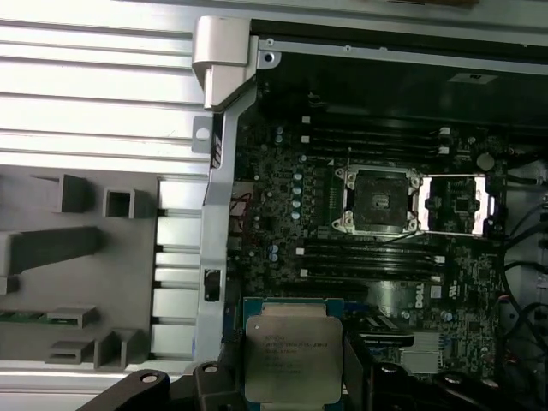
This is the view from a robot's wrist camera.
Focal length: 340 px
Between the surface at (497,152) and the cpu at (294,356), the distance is 13.9 in.
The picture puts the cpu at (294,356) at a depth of 5.8 in.
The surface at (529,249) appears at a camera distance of 15.4 in.
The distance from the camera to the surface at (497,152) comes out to 14.7 in.
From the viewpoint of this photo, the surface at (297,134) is 14.2 in away.
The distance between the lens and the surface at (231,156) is 8.9 in.
